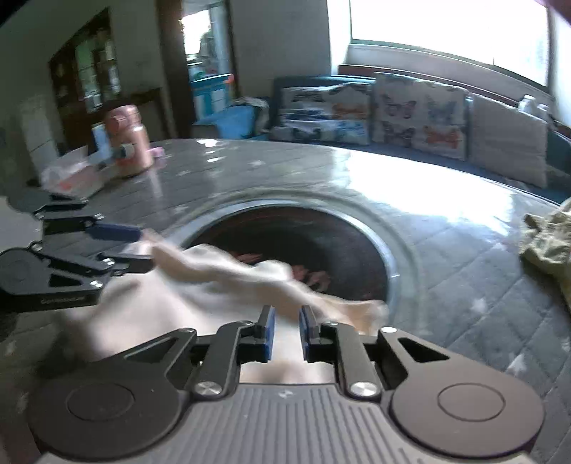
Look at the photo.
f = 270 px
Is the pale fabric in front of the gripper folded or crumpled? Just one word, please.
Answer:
Crumpled
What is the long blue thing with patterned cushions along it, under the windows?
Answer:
It looks like a bench seat or sofa.
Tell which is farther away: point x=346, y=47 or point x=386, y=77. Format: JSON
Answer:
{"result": "point x=346, y=47"}
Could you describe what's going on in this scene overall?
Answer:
A gripper with black fingers is over a dark table where a pale, crumpled cloth is lying, and another black gripper reaches in from the left. Behind the table are a bench seat with patterned cushions and bright windows.
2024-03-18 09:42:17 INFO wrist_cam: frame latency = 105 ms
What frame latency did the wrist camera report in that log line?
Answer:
The log line reports a frame latency of 105 ms.
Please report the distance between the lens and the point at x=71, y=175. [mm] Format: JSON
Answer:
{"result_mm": 401}
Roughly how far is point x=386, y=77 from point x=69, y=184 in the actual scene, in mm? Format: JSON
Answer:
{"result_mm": 1686}
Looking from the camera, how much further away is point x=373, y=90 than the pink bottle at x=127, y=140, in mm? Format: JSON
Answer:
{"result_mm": 954}
